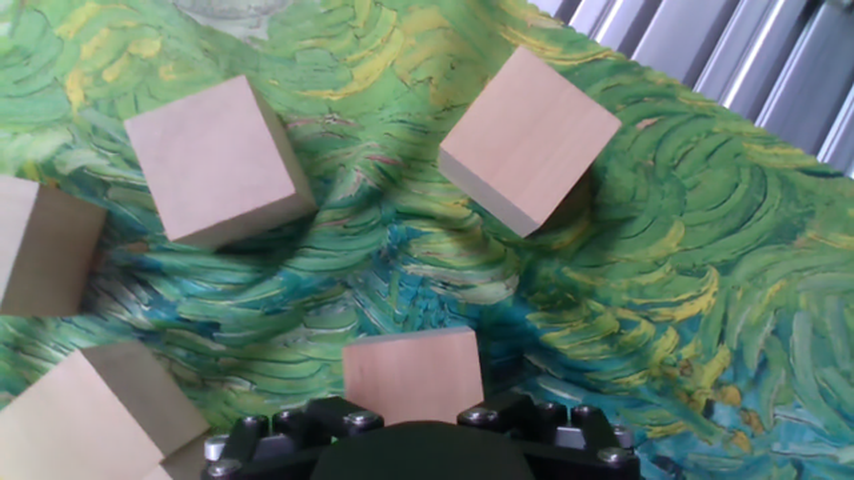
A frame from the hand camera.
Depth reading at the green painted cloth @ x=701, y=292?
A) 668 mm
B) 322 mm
B
